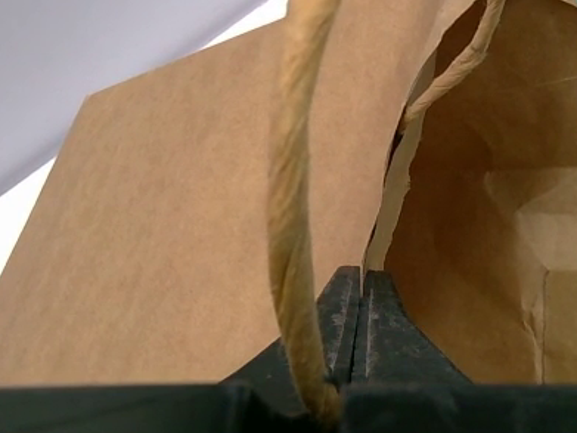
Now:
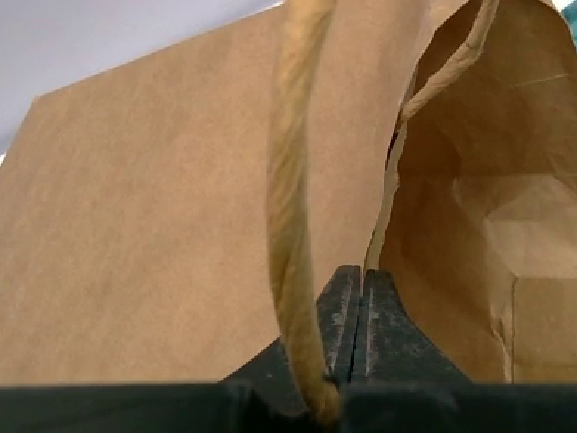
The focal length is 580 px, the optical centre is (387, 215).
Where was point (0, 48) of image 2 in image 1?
[11, 74]
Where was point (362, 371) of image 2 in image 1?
on the gripper
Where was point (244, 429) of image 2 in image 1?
on the gripper
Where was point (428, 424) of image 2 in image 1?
on the gripper
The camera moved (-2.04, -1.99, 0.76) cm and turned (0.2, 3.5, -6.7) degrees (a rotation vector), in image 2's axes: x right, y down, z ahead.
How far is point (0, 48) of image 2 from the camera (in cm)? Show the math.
Same point in image 1: (11, 74)
Lens distortion: too large to triangulate
Estimated depth: about 39.9 cm
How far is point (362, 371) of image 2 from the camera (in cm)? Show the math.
Same point in image 1: it moves with the camera, so can't triangulate
Estimated depth: about 8.3 cm
